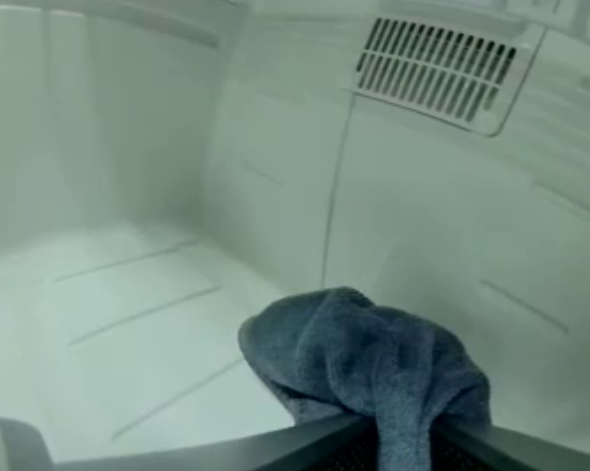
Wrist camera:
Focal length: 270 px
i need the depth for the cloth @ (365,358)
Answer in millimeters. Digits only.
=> 95
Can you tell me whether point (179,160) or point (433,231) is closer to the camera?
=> point (433,231)
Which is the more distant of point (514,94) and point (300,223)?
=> point (300,223)
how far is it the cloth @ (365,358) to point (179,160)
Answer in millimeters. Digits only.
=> 239
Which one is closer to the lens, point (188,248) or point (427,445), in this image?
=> point (427,445)
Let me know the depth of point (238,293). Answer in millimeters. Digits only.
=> 208
